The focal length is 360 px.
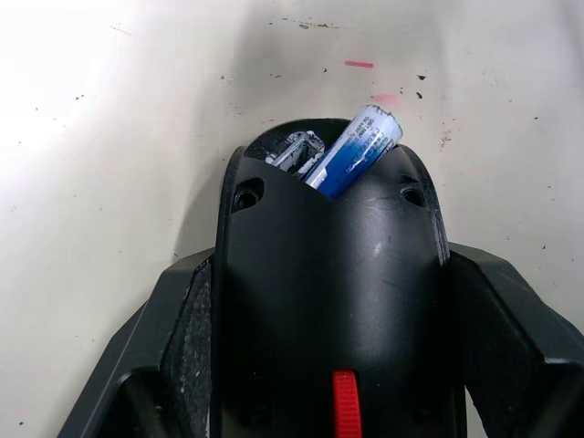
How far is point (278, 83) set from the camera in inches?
5.71

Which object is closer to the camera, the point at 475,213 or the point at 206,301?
the point at 206,301

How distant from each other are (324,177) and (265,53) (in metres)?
0.089

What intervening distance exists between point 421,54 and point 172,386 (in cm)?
15.6

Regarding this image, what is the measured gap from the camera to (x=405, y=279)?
8.0 centimetres

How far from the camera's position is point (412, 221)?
0.087m

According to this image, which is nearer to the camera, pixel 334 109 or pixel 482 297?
pixel 482 297

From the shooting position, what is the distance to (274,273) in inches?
3.11

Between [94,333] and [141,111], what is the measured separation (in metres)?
0.083

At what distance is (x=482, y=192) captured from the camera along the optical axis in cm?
12.4

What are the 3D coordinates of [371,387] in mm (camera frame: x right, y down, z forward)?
(15, 34, 72)

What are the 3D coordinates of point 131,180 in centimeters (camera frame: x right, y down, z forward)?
(-5.8, -1.4, 12.5)

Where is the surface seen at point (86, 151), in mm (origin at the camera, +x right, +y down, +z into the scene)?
(-77, -25, 130)

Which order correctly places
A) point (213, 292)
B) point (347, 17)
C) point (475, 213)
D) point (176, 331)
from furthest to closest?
1. point (347, 17)
2. point (475, 213)
3. point (213, 292)
4. point (176, 331)

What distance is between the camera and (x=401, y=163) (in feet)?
0.307

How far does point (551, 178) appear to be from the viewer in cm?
12.6

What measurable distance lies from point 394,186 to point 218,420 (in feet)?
0.217

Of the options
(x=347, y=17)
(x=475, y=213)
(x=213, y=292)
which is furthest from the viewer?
(x=347, y=17)

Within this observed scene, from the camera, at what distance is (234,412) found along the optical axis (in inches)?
2.83

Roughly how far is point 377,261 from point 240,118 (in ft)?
0.276

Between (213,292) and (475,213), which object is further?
(475,213)

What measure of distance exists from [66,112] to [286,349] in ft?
0.422

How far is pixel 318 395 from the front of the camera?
70 mm
